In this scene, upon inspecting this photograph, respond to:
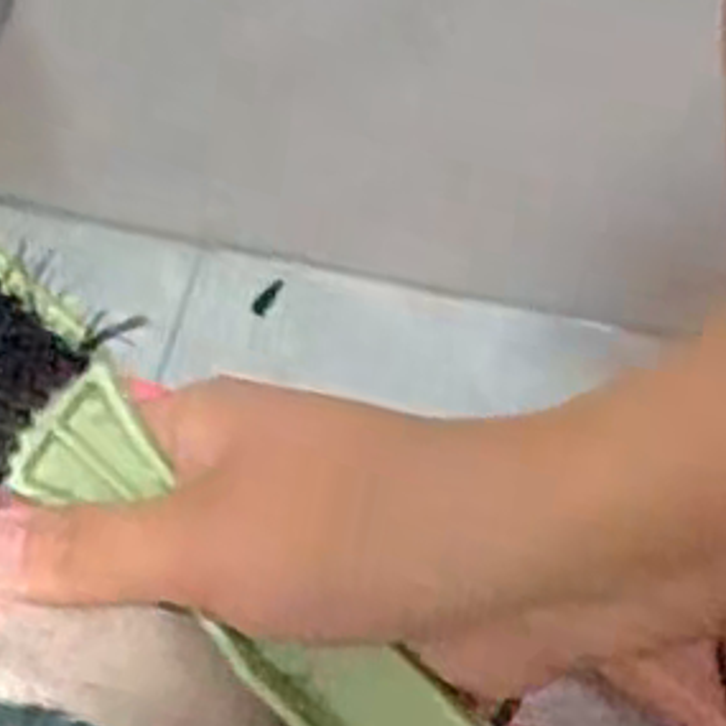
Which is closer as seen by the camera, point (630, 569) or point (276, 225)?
point (630, 569)

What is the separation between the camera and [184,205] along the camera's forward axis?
79.3cm

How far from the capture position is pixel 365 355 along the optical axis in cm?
81.6

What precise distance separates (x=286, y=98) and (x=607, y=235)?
0.168 metres

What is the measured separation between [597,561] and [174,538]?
78mm

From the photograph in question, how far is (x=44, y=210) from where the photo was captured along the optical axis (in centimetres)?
81.2

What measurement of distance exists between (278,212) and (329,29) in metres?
0.134

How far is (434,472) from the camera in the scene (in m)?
0.284

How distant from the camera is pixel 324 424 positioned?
0.965 ft

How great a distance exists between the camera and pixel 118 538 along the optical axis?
0.976 ft

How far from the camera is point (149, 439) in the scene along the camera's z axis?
0.313 meters

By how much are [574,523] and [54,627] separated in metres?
0.102

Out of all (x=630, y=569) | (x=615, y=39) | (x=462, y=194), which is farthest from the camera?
(x=462, y=194)

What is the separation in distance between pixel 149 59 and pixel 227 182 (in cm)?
8.3

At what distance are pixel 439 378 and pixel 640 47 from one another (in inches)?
9.00

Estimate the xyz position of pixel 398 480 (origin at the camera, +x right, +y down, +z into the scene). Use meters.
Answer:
(0.006, 0.021, 0.284)

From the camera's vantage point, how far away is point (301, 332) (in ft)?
2.676

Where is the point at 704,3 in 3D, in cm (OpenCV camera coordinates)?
(13.3, -14.0, 61.7)

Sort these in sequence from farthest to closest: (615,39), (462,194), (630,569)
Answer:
(462,194)
(615,39)
(630,569)

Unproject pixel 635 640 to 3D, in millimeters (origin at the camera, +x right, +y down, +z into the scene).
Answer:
(49, 50, 282)

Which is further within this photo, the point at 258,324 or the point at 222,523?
the point at 258,324

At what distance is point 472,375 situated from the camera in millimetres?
812

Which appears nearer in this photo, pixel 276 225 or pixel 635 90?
pixel 635 90
